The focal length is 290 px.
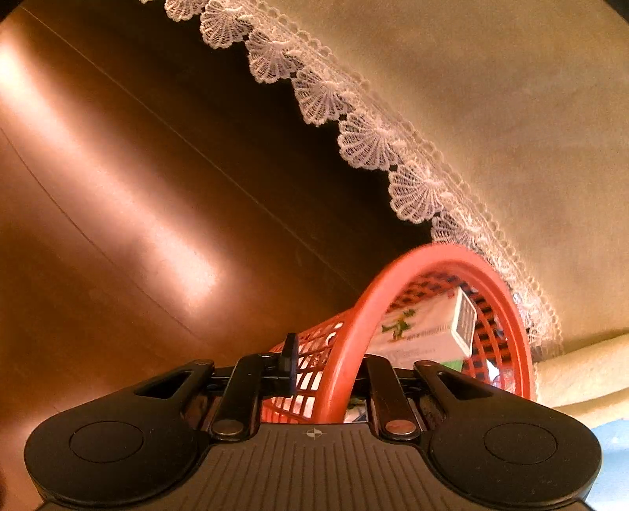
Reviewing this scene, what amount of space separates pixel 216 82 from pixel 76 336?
231 mm

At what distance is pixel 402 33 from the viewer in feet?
0.417

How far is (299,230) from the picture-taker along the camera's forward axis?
22.8 centimetres

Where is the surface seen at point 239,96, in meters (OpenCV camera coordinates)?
(-0.050, -0.143, 0.210)

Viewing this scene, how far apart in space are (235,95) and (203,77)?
0.113ft

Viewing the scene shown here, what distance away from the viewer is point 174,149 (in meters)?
0.202

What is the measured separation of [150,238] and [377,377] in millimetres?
184

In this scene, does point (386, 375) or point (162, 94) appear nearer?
point (386, 375)

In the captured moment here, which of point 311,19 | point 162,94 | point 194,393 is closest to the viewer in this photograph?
point 194,393

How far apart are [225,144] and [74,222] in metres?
0.133

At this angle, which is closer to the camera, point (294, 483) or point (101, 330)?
point (294, 483)

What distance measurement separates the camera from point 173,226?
0.668 feet

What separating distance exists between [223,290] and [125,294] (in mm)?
75

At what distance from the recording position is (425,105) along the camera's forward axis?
0.515 feet

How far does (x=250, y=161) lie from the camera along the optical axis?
21.5cm

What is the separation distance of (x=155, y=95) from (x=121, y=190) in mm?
86

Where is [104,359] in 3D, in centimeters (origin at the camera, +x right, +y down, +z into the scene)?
(-14.7, 6.6, 18.3)

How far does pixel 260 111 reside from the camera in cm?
21.4

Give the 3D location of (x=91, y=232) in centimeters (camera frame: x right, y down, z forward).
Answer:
(-15.6, -3.0, 18.2)

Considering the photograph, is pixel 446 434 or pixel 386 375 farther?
pixel 386 375

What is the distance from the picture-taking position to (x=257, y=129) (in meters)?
0.215

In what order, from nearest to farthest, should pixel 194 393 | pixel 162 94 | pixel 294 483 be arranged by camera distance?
pixel 294 483, pixel 194 393, pixel 162 94

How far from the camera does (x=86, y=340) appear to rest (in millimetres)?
179
